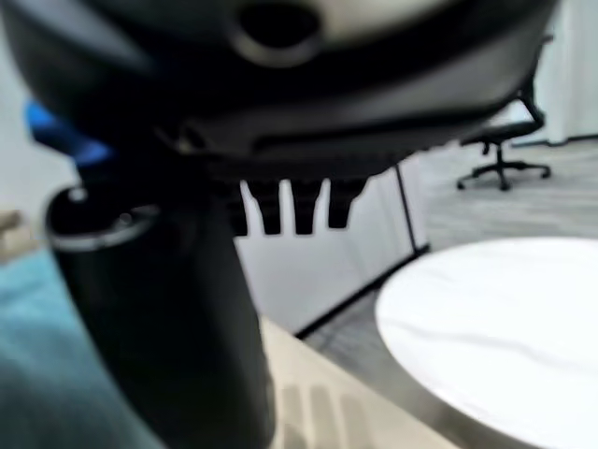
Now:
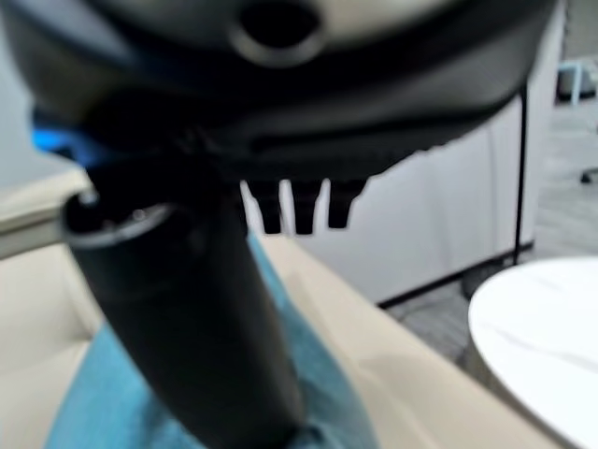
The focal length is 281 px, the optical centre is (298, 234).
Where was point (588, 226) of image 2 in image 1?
[468, 223]
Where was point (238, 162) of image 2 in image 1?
on the gripper
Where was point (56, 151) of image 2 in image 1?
on the gripper
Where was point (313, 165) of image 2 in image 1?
on the gripper
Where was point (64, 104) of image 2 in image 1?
on the gripper
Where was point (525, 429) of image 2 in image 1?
[380, 394]
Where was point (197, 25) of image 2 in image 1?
on the gripper
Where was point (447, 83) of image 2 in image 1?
on the gripper
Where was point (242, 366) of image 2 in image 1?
on the gripper
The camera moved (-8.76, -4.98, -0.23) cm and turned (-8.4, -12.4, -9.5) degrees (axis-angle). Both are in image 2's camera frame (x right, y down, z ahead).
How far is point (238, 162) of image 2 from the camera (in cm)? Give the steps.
Match in image 1: it moves with the camera, so can't triangulate
Depth ≈ 6.0 cm
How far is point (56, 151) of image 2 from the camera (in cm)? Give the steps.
Match in image 1: it moves with the camera, so can't triangulate
Depth ≈ 5.8 cm
